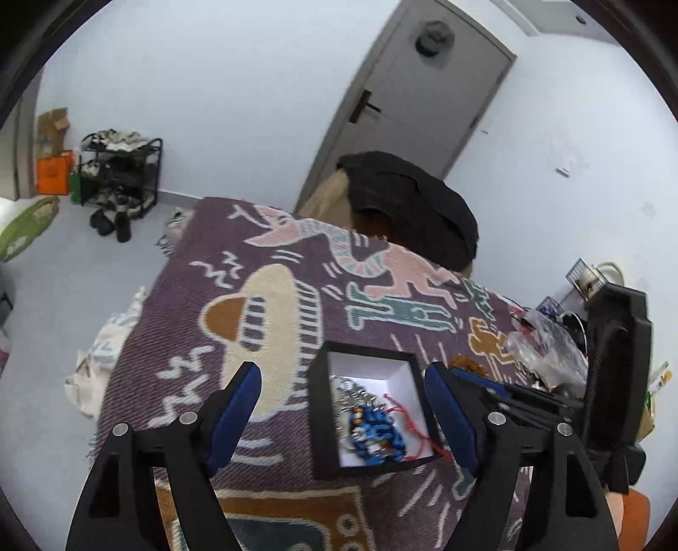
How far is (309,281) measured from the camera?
1.209ft

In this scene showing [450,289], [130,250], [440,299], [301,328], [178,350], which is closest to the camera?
[178,350]

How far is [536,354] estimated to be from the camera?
44.7 centimetres

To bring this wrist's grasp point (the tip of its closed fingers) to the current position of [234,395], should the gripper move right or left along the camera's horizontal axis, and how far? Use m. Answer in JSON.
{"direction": "left", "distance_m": 0.039}

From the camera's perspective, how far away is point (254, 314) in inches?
11.21

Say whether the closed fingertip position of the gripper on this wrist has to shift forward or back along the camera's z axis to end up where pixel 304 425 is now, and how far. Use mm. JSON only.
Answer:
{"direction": "forward", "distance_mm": 88}

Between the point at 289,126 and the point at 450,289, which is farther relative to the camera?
the point at 289,126

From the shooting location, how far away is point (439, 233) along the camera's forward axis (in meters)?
0.679

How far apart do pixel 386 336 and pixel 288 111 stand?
4.807 ft

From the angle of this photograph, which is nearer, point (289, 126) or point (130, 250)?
point (130, 250)

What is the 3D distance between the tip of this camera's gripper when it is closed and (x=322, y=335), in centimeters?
17.9

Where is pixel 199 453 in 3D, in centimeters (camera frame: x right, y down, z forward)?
(-4.2, 4.7, 5.9)

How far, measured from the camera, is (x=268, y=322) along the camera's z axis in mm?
286

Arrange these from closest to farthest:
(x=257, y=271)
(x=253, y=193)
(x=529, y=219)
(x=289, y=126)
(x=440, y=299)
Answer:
(x=257, y=271), (x=440, y=299), (x=529, y=219), (x=289, y=126), (x=253, y=193)

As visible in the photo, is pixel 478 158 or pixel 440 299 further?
pixel 478 158

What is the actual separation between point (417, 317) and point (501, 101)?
174.5 centimetres

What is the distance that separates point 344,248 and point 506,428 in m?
0.424

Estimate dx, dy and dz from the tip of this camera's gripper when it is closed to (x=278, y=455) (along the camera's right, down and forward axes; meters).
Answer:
(-0.053, 0.102, 0.056)

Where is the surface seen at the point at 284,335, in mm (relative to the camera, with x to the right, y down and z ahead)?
(-63, 45, 284)

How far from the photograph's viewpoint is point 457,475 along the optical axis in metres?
0.229

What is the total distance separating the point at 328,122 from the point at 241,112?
0.525 meters

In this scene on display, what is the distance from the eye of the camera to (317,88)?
1.142 m

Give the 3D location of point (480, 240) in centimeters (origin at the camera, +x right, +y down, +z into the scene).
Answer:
(76.9, -30.0, 127.2)

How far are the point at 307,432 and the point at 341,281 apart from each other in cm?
24.0

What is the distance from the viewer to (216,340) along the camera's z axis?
240 millimetres

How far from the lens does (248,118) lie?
3.940ft

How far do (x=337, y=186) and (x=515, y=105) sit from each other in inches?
57.17
